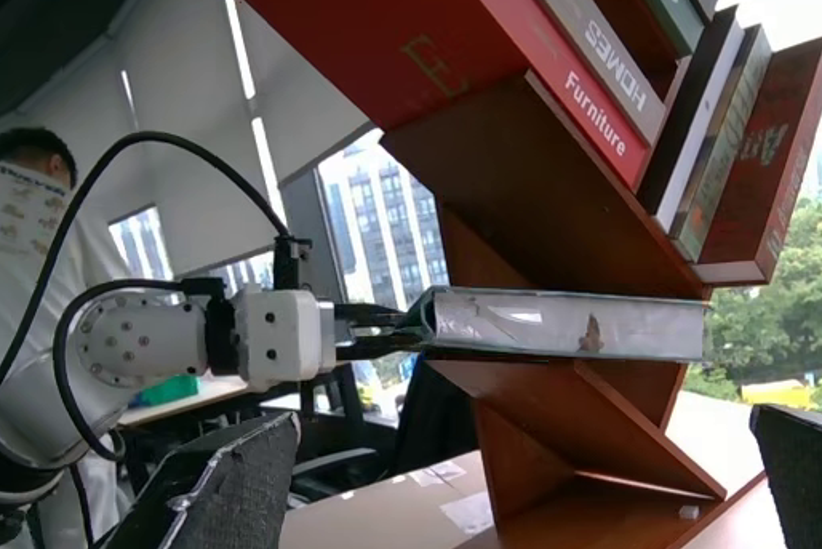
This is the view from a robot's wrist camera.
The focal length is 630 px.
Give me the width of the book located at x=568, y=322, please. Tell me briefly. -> A grasp on the book located at x=568, y=322 requires a jaw opening of about 36 millimetres.
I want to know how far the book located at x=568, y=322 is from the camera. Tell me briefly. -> The camera sees the book located at x=568, y=322 at a depth of 358 millimetres.
